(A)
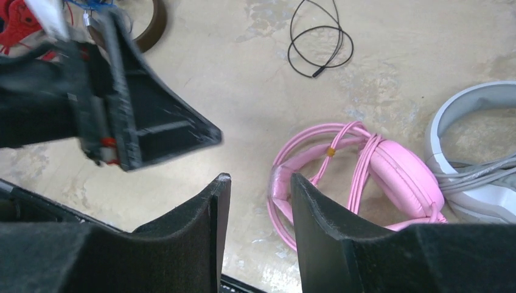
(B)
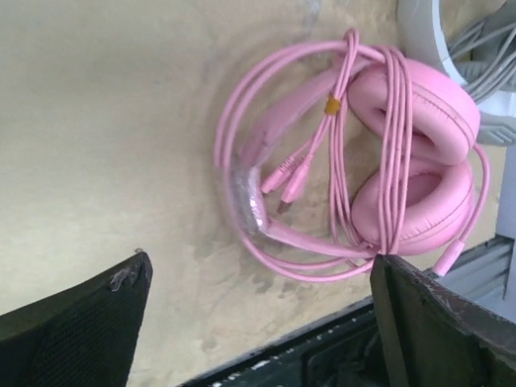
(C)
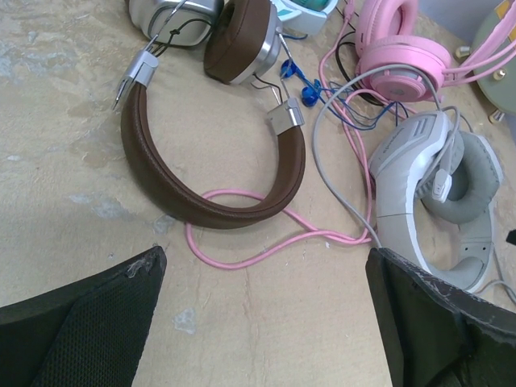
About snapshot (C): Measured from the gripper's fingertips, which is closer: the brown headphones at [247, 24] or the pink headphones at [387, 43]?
brown headphones
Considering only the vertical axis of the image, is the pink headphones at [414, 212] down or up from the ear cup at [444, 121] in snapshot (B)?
down
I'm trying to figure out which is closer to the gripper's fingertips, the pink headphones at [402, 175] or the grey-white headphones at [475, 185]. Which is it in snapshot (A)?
pink headphones
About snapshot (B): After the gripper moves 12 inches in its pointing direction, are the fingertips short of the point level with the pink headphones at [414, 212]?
No
